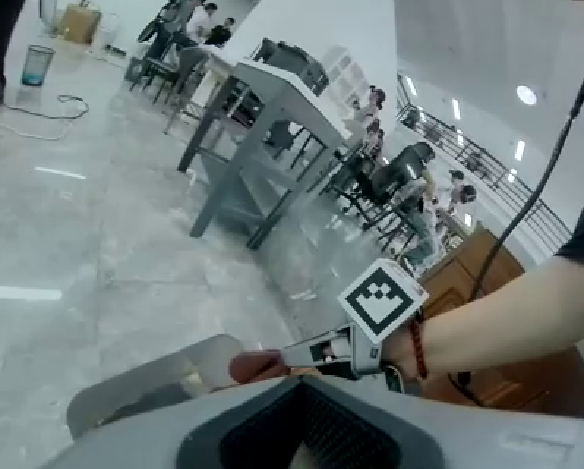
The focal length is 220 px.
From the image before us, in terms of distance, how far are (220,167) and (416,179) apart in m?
2.097

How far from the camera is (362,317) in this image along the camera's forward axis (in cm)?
20.7

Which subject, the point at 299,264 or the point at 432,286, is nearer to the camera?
the point at 432,286

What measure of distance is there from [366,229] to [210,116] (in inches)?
76.17

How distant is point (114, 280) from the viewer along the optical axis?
0.588 m

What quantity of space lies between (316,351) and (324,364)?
19 millimetres

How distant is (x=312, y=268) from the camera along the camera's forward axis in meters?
1.016

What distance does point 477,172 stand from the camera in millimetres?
5217

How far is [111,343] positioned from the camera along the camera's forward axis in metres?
0.448

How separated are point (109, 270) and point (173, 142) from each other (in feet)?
4.661

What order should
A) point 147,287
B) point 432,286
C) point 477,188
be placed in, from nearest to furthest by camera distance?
1. point 432,286
2. point 147,287
3. point 477,188

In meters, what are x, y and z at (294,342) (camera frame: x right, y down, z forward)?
(0.012, 0.477, 0.906)

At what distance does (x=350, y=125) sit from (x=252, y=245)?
63.79 inches

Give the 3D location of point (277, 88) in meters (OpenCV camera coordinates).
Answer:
(-0.054, -0.528, 0.745)

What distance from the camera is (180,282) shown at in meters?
0.764

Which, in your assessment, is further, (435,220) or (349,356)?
(435,220)

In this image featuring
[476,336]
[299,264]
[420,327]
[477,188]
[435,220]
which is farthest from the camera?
[477,188]

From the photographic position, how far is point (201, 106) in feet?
7.421

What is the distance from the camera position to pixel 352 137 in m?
2.033

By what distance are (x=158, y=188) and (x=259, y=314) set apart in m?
0.854

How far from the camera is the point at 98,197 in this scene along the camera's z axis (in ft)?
2.547

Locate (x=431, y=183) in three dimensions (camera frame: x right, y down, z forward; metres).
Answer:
(1.484, -0.582, 2.162)

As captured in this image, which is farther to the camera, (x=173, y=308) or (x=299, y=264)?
(x=299, y=264)
